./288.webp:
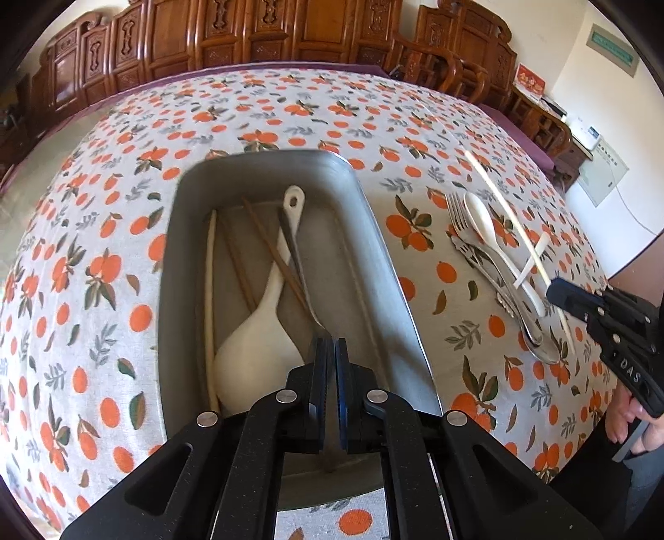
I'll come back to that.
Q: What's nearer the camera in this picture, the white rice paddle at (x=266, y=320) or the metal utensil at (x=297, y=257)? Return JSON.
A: {"value": "white rice paddle"}
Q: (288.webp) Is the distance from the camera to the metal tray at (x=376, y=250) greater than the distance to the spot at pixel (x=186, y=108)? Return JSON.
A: {"value": false}
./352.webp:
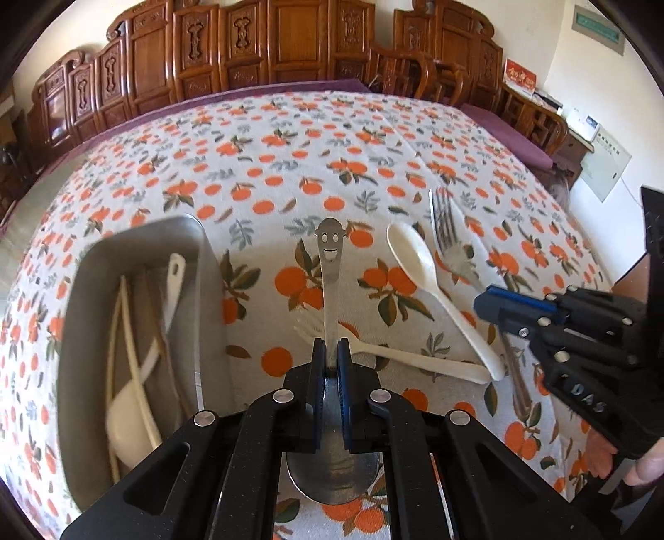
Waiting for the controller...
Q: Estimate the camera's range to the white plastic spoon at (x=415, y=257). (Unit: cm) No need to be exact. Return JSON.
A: {"value_cm": 21}
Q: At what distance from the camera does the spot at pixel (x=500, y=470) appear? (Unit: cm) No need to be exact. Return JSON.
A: {"value_cm": 4}
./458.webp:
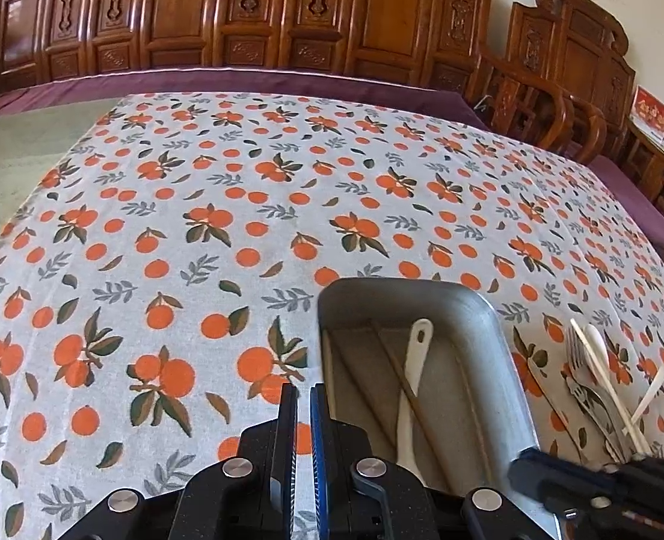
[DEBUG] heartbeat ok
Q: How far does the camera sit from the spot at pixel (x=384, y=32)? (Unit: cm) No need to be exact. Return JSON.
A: {"value_cm": 106}
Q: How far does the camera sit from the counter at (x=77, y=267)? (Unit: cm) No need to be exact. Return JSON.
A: {"value_cm": 26}
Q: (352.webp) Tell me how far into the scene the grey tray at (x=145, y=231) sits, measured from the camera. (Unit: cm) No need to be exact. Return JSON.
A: {"value_cm": 15}
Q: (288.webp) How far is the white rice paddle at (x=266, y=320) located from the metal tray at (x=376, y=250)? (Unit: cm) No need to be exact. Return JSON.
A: {"value_cm": 8}
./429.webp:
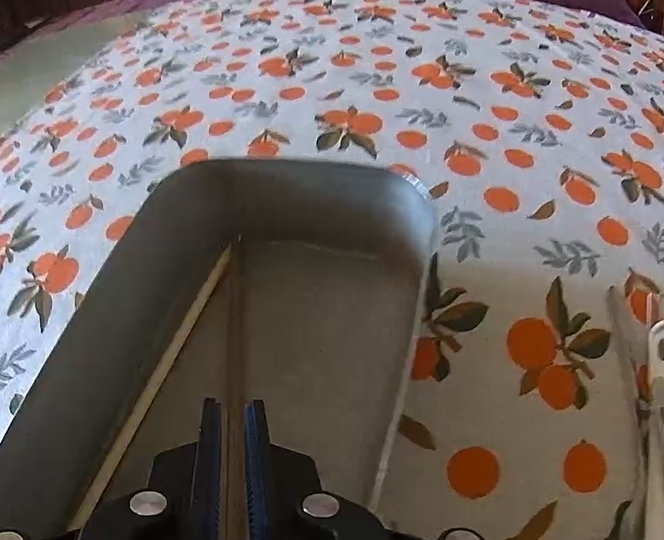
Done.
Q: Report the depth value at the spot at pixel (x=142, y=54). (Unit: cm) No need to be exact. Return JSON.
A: {"value_cm": 47}
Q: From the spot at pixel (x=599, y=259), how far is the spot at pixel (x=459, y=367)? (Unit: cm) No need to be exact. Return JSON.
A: {"value_cm": 11}
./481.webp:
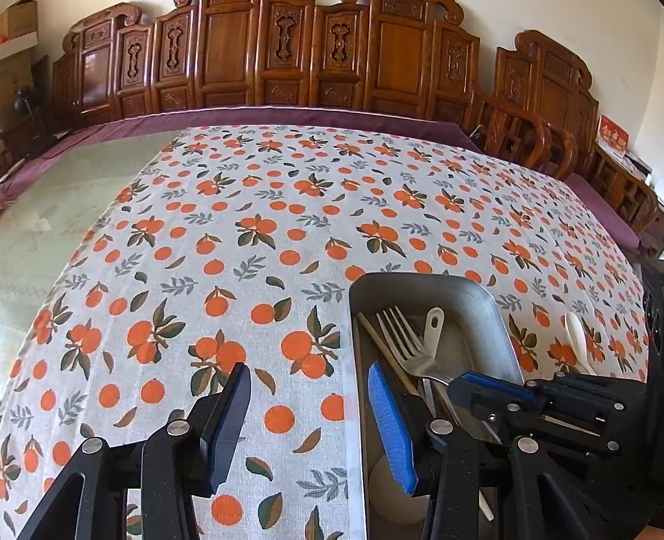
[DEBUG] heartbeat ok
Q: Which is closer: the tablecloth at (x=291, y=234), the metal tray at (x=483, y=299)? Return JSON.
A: {"value": "metal tray"}
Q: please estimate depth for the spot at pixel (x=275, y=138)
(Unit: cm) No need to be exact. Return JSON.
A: {"value_cm": 53}
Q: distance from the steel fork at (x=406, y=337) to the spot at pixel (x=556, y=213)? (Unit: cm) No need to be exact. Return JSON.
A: {"value_cm": 50}
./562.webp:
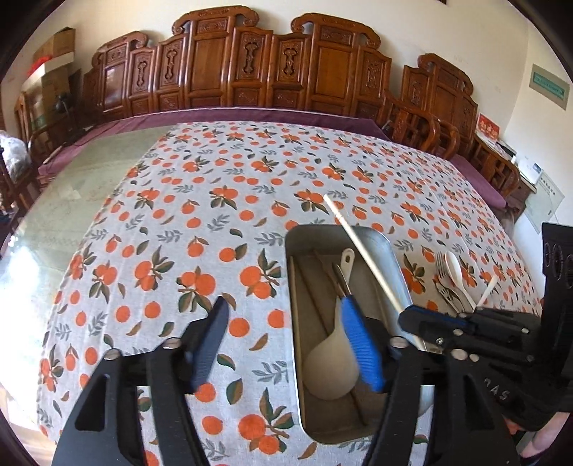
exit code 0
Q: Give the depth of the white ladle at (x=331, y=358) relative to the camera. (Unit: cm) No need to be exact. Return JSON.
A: {"value_cm": 18}
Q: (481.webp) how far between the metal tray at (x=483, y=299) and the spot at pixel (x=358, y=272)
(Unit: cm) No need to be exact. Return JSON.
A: {"value_cm": 12}
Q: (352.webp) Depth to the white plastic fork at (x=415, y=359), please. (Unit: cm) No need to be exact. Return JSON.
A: {"value_cm": 17}
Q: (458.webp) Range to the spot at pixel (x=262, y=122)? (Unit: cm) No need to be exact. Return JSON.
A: {"value_cm": 50}
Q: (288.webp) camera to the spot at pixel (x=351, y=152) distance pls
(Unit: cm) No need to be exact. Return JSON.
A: {"value_cm": 27}
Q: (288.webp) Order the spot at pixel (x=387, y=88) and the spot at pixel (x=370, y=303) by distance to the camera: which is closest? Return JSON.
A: {"value": "spot at pixel (x=370, y=303)"}
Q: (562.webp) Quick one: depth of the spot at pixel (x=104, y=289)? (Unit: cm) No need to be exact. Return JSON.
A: {"value_cm": 20}
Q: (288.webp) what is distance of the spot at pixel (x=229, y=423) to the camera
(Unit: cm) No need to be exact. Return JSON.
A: {"value_cm": 7}
